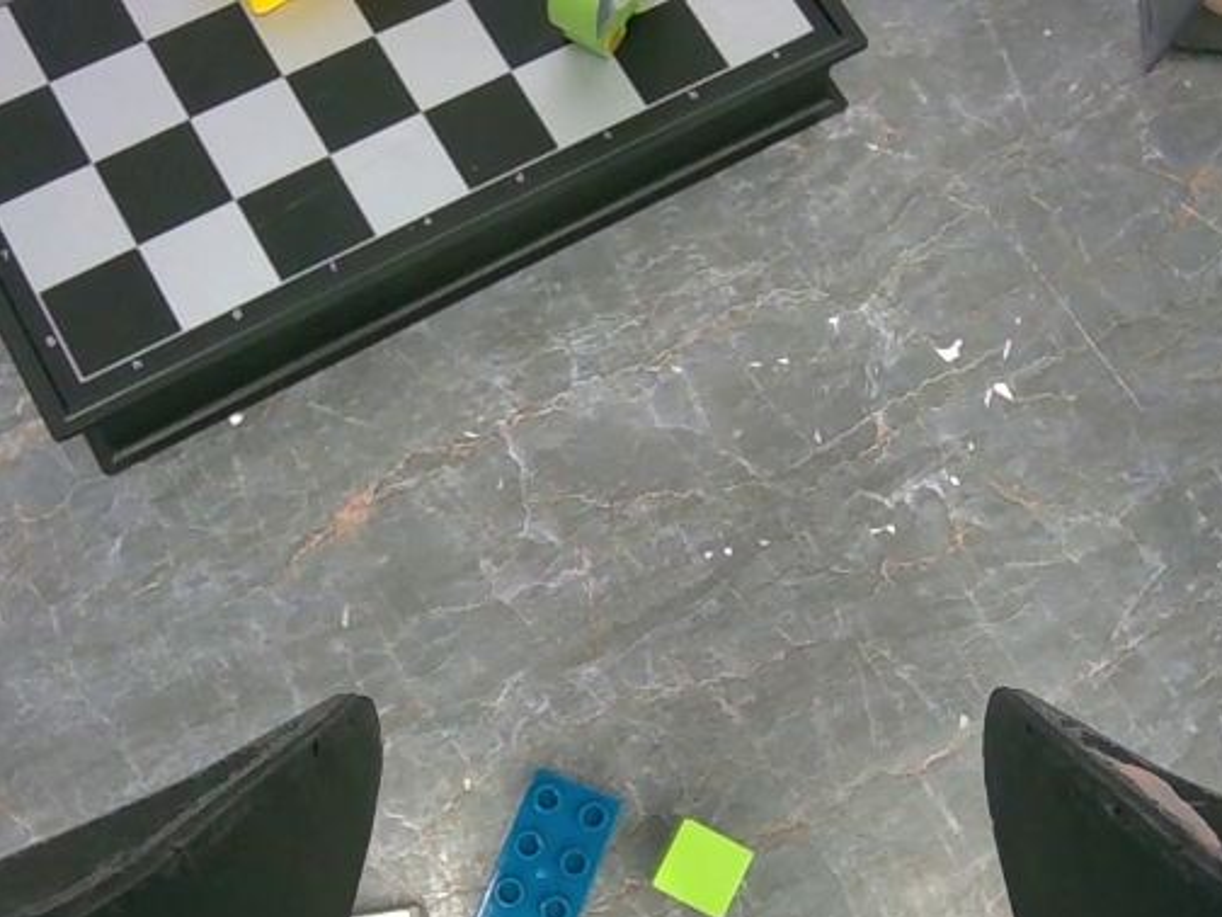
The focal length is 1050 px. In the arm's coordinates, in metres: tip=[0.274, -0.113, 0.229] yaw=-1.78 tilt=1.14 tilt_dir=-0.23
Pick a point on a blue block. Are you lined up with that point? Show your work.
Blue block: pixel (534, 903)
Where the gripper would land if lowered straight down: (644, 800)
Gap right in the image ≈ -0.036 m
Gap up in the image ≈ -0.034 m
Image right, in the arm's axes = (cos(yaw), sin(yaw)) = (cos(-1.78), sin(-1.78)) = (-0.208, -0.978)
Image up, in the arm's axes = (-sin(yaw), cos(yaw)) = (0.978, -0.208)
Move = gap right × image right + gap up × image up = -0.036 × (-0.208, -0.978) + (-0.034) × (0.978, -0.208) = (-0.026, 0.042) m
Target = tip + move = (0.274, -0.113) + (-0.026, 0.042) = (0.248, -0.071) m
Distance to move = √((-0.026)² + 0.042²) = 0.049 m
Lined up (within 0.02 m)? 0.049 ≥ 0.02, so no
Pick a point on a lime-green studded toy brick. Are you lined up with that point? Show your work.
Lime-green studded toy brick: pixel (706, 859)
Where the gripper would land if lowered straight down: (644, 800)
Gap right in the image ≈ 0.020 m
Gap up in the image ≈ -0.020 m
Image right, in the arm's axes = (cos(yaw), sin(yaw)) = (cos(-1.78), sin(-1.78)) = (-0.208, -0.978)
Image up, in the arm's axes = (-sin(yaw), cos(yaw)) = (0.978, -0.208)
Move = gap right × image right + gap up × image up = 0.020 × (-0.208, -0.978) + (-0.020) × (0.978, -0.208) = (-0.024, -0.015) m
Target = tip + move = (0.274, -0.113) + (-0.024, -0.015) = (0.250, -0.128) m
Distance to move = √((-0.024)² + (-0.015)²) = 0.028 m
Lined up (within 0.02 m)? 0.028 ≥ 0.02, so no
